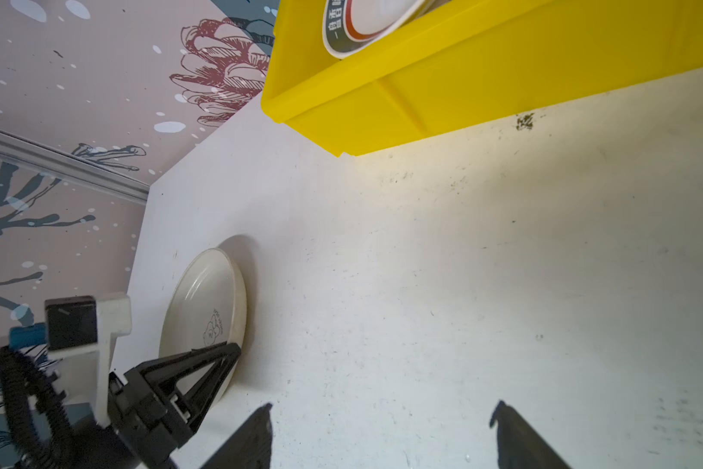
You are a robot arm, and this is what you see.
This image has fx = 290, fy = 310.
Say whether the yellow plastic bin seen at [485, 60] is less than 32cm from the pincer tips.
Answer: yes
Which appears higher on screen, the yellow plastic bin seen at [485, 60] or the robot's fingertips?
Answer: the yellow plastic bin seen at [485, 60]
